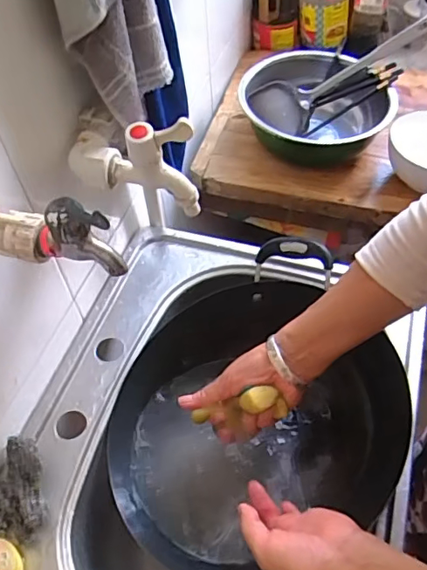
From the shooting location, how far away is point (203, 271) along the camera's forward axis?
70.5 centimetres

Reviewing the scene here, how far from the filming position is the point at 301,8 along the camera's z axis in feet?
3.509

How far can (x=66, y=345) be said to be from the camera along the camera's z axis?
2.052ft

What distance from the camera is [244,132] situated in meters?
0.937

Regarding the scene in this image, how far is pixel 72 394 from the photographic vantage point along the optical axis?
599 mm

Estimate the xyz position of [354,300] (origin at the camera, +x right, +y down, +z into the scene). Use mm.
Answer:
(135, 15, 482)

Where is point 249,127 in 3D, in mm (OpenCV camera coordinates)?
(67, -283, 938)

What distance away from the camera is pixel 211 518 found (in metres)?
0.551

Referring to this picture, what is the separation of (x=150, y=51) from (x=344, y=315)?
302 mm

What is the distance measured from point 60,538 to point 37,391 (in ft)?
0.510

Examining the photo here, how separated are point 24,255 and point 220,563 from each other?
0.351 metres

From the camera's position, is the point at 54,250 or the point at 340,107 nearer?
the point at 54,250

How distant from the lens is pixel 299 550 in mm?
389

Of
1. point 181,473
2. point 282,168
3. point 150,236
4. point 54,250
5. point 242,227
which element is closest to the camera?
point 54,250

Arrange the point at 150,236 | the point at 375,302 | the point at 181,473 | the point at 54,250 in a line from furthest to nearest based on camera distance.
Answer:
the point at 150,236
the point at 181,473
the point at 375,302
the point at 54,250

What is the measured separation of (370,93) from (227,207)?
309mm

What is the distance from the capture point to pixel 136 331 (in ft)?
2.153

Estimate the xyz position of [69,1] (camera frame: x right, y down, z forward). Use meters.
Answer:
(-0.109, -0.220, 0.426)

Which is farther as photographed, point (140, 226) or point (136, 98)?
point (140, 226)

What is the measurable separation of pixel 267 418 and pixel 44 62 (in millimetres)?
388

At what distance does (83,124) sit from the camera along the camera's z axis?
55.4 centimetres

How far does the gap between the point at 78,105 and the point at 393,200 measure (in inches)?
20.25

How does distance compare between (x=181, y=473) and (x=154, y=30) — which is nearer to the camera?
(x=154, y=30)
